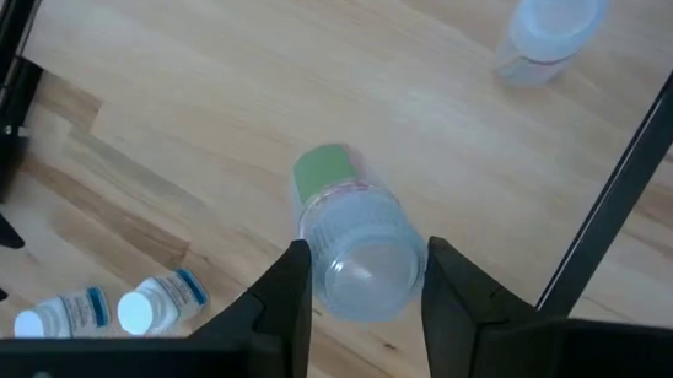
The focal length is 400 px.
A gripper closing on the white bottle at column 168, row 298 needs an opening of about 0.048 metres.
End to end, the white bottle at column 168, row 298 spans about 0.080 metres.
The real-world distance between the white bottle at column 168, row 298 and the round white cap at column 135, row 307 is approximately 0.029 metres.
The range from the camera to the white bottle at column 168, row 298 is 0.372 metres.
